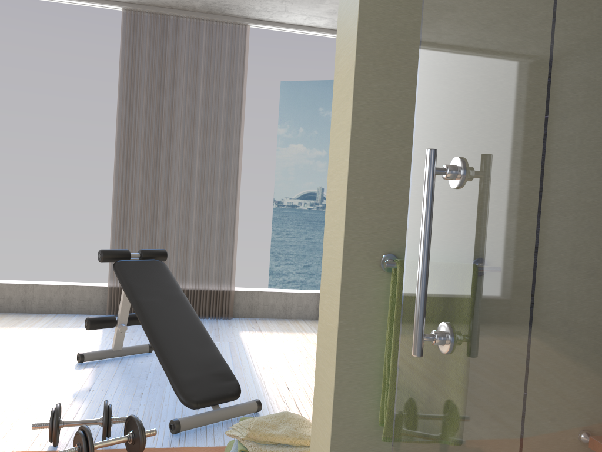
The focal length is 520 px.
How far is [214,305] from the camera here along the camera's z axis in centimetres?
484

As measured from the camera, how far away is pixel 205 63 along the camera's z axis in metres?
4.72

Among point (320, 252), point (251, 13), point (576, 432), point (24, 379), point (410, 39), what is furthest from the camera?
point (320, 252)

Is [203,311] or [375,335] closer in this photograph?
[375,335]

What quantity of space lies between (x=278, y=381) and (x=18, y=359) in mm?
1672

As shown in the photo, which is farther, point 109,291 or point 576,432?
point 109,291

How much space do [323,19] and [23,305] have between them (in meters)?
3.67

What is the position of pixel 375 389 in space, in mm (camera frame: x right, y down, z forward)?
(181, 395, 1258)

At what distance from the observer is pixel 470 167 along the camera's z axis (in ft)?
2.36

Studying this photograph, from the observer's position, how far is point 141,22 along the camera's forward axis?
4.62 metres

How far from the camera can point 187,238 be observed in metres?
4.76

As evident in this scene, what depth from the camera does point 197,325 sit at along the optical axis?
2.96 m

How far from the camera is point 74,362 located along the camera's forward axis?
11.0 feet

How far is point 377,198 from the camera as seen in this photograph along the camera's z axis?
4.06 feet

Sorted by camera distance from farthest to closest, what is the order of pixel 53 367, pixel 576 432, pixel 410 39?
pixel 53 367 → pixel 410 39 → pixel 576 432

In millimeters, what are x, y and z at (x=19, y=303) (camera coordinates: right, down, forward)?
(-2481, 686, 4589)

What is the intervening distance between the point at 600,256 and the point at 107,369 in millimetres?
3242

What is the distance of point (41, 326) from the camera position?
417 cm

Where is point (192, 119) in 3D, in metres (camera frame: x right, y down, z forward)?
(-0.98, -0.97, 4.73)

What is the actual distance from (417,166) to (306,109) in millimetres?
35321

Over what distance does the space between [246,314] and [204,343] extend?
2.12 metres

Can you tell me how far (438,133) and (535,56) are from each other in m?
0.24

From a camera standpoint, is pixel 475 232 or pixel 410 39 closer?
pixel 475 232
